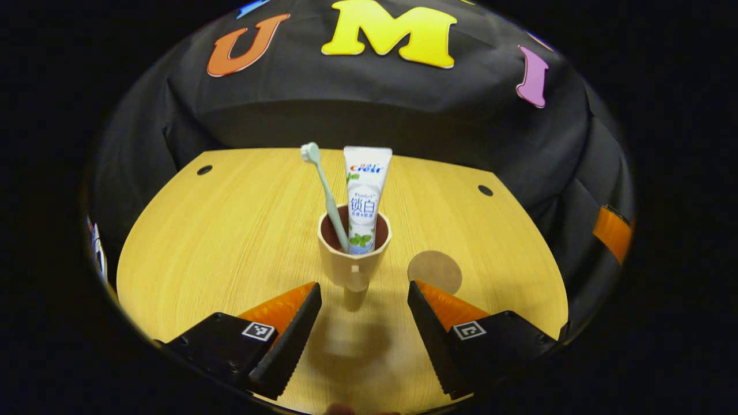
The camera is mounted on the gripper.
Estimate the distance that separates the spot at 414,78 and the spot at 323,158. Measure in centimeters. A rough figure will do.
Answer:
Somewhere around 33 centimetres.
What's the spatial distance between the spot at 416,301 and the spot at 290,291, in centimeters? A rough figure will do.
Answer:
I'd say 10 centimetres.
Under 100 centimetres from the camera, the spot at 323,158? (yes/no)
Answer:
Yes.
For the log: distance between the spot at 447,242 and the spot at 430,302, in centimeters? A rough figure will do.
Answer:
18 centimetres or so.
